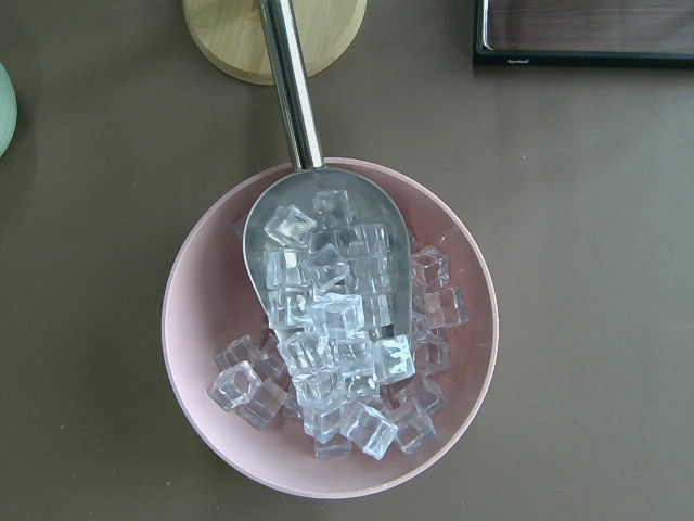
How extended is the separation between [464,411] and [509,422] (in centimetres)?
10.3

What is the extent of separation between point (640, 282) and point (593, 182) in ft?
0.268

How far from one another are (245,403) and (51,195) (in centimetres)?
24.4

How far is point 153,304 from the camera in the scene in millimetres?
399

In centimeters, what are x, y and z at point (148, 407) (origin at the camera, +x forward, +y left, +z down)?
(39.3, 15.7, 11.6)

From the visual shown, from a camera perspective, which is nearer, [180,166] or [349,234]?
[349,234]

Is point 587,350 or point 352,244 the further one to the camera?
point 587,350

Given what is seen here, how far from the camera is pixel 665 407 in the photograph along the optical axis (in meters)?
0.364

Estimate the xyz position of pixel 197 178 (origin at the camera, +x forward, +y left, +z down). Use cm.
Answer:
(40.4, 12.1, -6.5)

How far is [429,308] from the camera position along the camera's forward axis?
0.333 m

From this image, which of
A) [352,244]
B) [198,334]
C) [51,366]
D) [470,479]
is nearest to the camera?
[352,244]

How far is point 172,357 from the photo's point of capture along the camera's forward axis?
0.986 feet

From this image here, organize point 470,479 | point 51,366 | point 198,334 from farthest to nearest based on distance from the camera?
point 51,366, point 470,479, point 198,334

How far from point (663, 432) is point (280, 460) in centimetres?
27.6

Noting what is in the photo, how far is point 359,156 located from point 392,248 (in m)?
0.123

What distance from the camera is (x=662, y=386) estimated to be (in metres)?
0.365

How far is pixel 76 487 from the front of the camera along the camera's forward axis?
1.286ft

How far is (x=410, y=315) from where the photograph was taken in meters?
0.298

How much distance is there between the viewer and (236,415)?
32.9 centimetres

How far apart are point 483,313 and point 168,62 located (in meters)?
0.320

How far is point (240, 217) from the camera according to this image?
1.068 feet

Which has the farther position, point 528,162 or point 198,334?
point 528,162

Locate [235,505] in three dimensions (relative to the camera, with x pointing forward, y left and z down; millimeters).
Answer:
(382, 86, 188)
